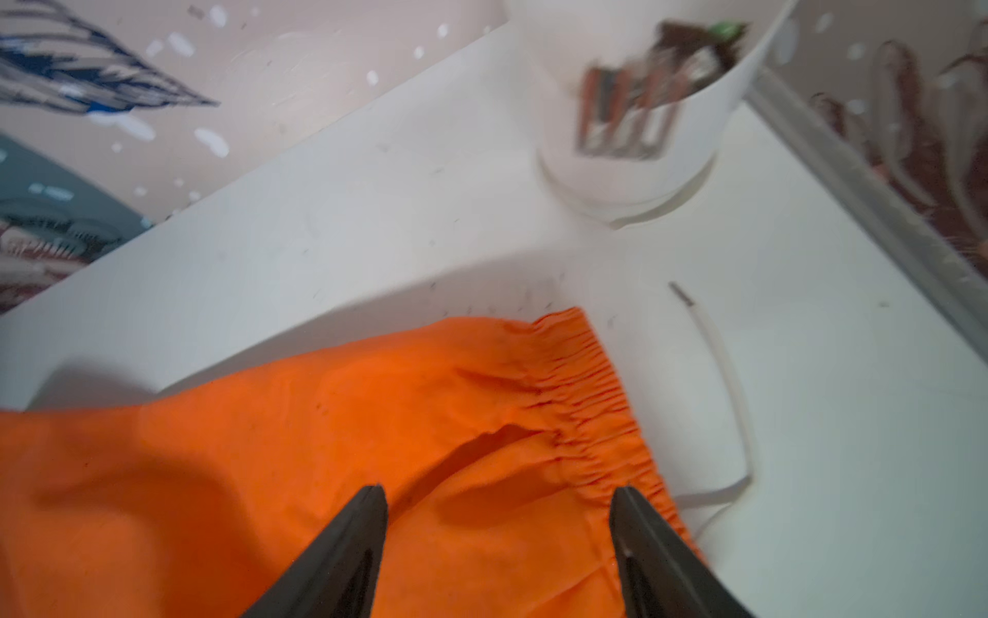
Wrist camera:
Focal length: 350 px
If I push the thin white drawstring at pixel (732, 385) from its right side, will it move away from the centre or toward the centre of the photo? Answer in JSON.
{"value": "toward the centre"}

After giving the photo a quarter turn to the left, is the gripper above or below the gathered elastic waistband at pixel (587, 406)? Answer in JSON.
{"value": "below"}

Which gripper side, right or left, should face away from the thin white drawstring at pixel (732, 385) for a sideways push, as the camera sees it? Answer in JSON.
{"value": "left"}

